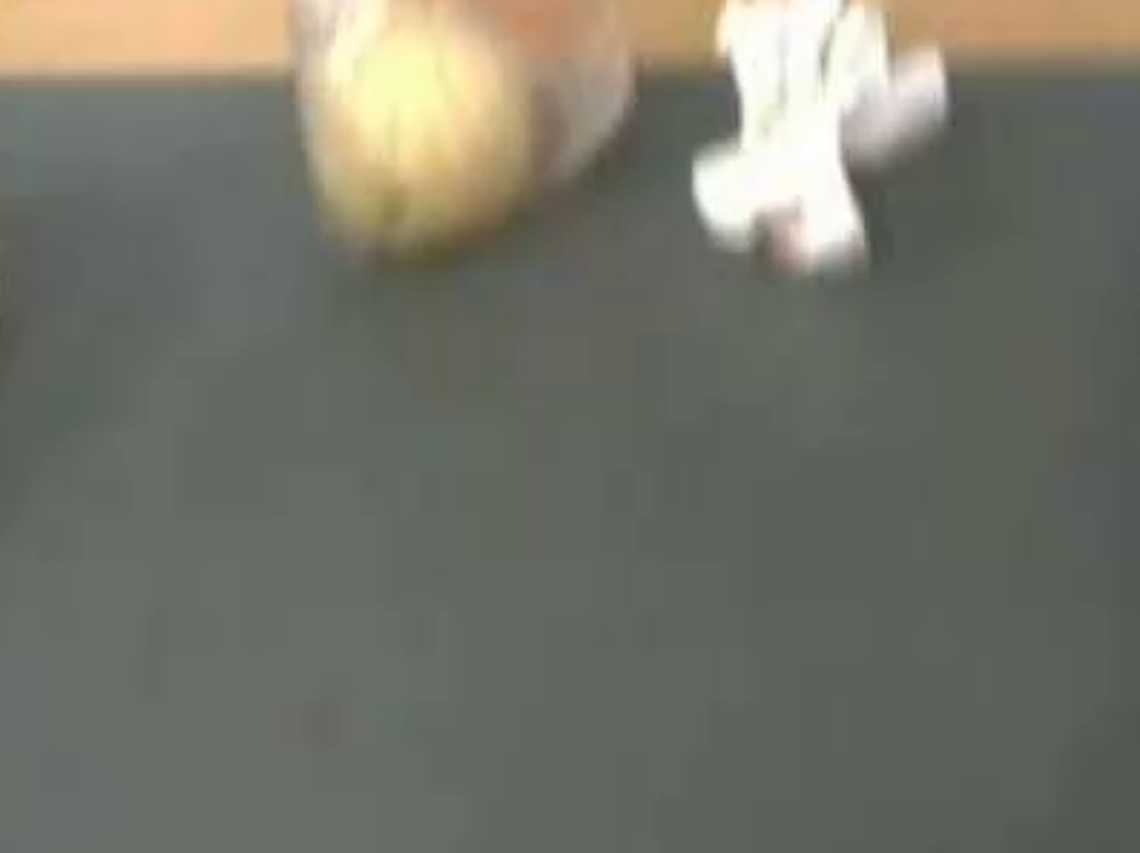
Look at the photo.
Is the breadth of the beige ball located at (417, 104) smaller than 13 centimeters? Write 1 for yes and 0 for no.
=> 1
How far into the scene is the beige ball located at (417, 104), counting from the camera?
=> 42.2 centimeters.
